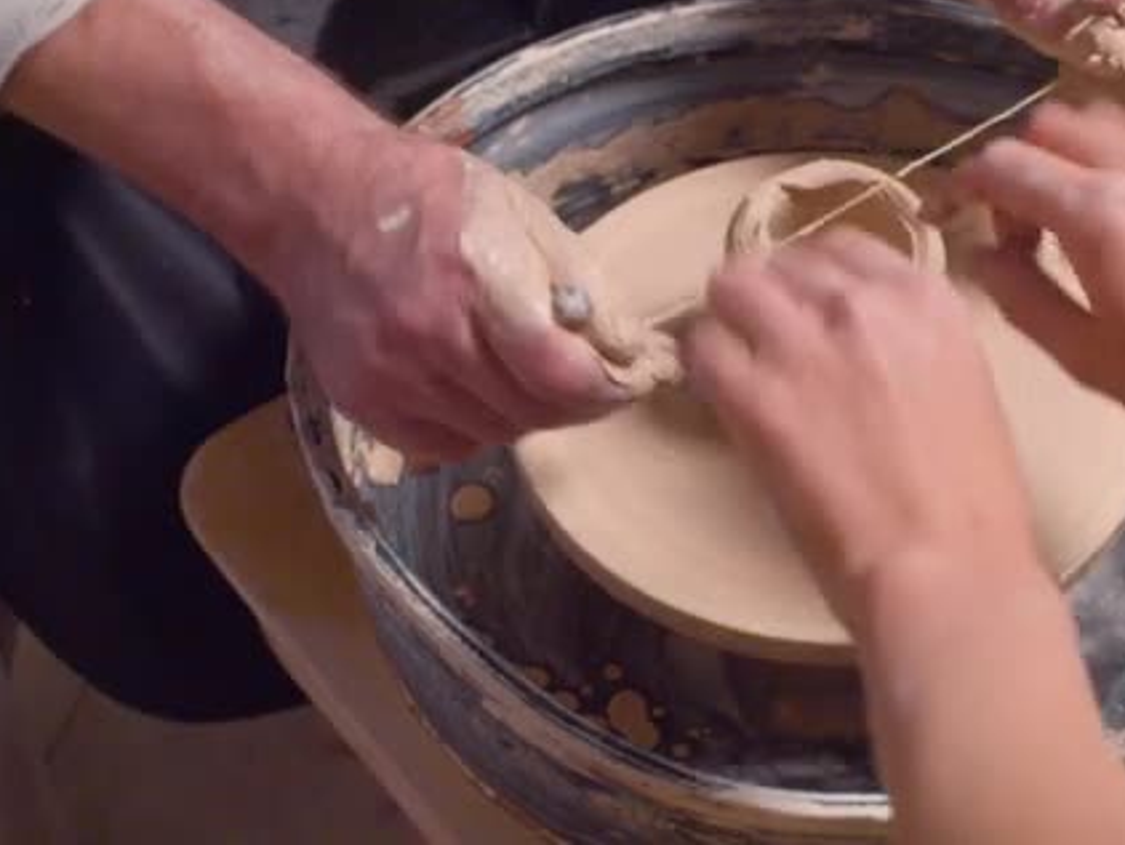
Depth to the clay cylinder, please. Use meters. Answer in JSON.

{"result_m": 1.129}

